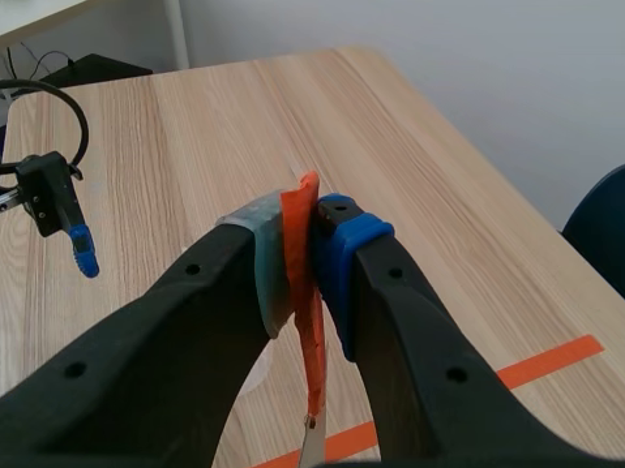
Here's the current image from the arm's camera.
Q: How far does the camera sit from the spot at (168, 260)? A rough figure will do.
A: ~557 millimetres.
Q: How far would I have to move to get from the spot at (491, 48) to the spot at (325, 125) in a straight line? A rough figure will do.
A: ~435 millimetres.
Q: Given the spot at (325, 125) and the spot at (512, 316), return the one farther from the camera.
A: The spot at (325, 125).
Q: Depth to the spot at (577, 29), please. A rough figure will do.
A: ~827 millimetres.
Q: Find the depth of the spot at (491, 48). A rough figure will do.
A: ~939 millimetres.
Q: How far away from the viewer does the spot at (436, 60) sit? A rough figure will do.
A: ~1017 millimetres.
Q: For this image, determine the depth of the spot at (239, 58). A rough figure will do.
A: ~1321 millimetres.
